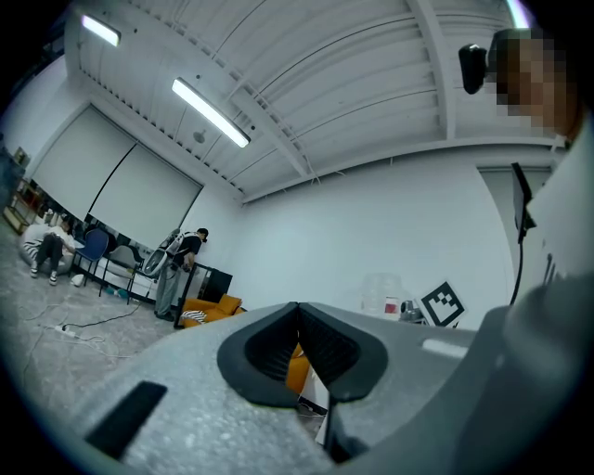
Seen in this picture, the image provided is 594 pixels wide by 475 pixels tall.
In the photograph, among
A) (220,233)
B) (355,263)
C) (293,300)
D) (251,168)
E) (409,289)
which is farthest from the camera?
(220,233)

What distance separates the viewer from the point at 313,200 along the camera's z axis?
203.8cm

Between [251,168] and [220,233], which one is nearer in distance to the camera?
[251,168]

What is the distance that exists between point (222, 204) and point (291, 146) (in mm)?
2140

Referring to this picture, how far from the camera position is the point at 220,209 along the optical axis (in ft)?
9.723

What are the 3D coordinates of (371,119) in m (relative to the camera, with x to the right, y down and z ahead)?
(0.857, -1.327, 1.231)

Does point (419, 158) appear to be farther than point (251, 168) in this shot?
No

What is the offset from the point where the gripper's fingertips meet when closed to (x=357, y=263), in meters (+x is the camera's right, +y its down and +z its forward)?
(0.565, 0.232, 1.141)

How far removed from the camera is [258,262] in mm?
2138

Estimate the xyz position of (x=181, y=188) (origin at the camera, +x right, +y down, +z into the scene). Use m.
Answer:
(-2.480, -0.969, 2.417)

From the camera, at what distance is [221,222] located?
2.966 metres

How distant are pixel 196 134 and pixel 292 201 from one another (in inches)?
70.93

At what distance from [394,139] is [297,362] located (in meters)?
2.565

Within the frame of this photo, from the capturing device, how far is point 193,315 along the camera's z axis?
1.419m

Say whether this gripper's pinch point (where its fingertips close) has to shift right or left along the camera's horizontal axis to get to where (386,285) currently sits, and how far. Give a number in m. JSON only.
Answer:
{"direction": "right", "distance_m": 0.582}

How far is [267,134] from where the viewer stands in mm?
1538

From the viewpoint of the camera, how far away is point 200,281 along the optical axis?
6.244 ft

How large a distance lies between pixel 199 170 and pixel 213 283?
7.891 feet

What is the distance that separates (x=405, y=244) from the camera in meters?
1.054

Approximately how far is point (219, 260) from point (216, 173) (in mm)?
1979

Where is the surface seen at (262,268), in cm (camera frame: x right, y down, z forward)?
(-52.3, 51.7, 201.5)

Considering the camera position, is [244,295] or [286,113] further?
[244,295]

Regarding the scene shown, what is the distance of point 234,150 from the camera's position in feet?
7.019

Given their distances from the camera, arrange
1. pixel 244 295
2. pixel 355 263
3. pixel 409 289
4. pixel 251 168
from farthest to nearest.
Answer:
pixel 251 168 > pixel 244 295 > pixel 355 263 > pixel 409 289

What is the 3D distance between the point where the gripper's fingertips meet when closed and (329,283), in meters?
1.335

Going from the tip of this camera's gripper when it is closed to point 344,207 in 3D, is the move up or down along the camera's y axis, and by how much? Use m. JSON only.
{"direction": "up", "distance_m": 0.380}

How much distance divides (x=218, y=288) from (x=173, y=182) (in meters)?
2.399
